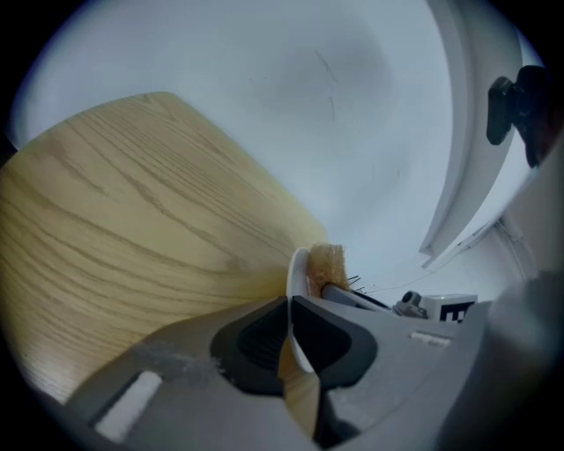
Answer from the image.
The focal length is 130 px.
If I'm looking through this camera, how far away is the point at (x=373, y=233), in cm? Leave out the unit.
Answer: 61.9
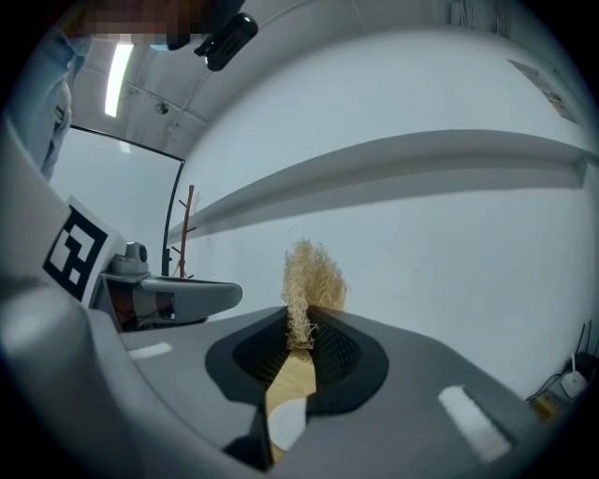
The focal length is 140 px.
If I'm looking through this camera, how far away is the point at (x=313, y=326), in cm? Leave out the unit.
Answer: 8.7
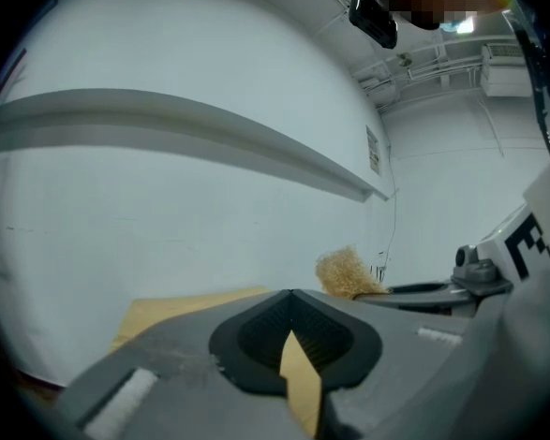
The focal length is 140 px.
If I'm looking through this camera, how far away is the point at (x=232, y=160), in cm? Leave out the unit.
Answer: 61.8
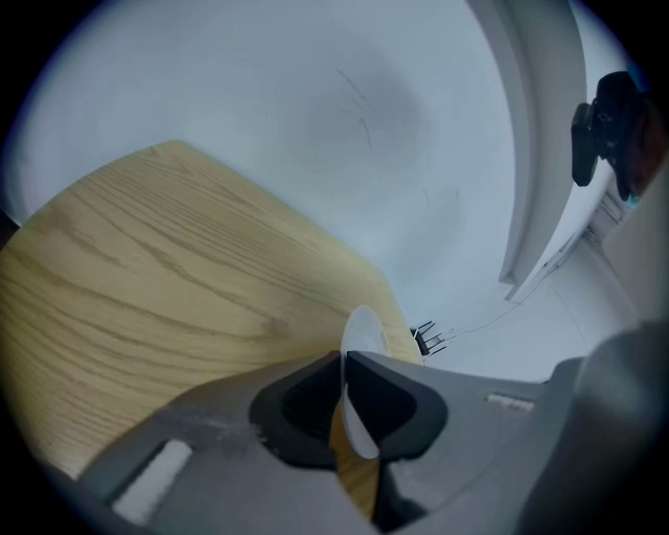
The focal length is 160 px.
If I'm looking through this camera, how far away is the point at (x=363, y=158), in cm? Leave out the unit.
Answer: 26.2
